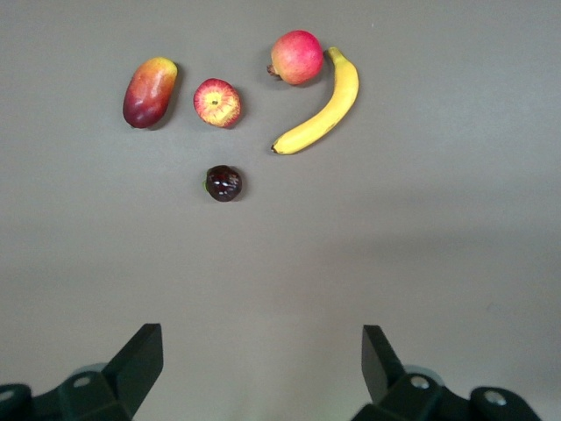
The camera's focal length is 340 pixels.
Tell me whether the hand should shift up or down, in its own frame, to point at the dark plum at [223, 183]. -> up
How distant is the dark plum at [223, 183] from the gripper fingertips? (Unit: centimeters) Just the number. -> 40.7
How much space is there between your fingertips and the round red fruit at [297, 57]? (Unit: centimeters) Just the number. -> 44.2
